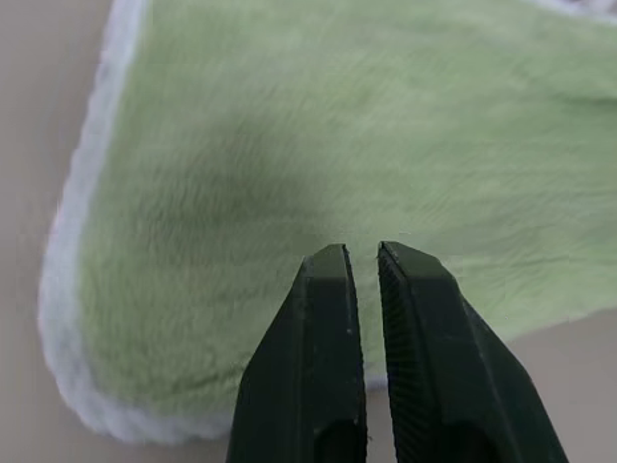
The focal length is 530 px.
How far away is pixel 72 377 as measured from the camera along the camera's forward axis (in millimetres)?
102

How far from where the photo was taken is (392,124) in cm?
15.8

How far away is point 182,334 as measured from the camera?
0.107 metres

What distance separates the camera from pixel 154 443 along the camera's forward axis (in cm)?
9.8

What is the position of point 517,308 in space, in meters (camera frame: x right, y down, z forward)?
(0.055, 0.020, 0.139)

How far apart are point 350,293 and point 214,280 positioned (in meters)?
0.049

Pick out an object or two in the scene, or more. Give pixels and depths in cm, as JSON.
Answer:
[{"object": "cloth", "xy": [286, 133], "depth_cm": 14.4}]

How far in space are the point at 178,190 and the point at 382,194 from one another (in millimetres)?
54

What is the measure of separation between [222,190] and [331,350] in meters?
0.072

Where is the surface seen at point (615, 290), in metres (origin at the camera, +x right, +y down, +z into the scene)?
(0.092, 0.018, 0.156)

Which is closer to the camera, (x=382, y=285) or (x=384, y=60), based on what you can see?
(x=382, y=285)

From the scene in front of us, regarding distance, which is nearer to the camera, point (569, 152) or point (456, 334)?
point (456, 334)

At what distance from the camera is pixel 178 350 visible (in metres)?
0.105

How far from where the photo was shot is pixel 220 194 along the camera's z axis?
0.128 meters

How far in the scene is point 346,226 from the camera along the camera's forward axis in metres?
0.133

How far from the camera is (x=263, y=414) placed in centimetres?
6.2

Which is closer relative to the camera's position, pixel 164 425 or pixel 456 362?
pixel 456 362

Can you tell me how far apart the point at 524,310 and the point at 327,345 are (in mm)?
91
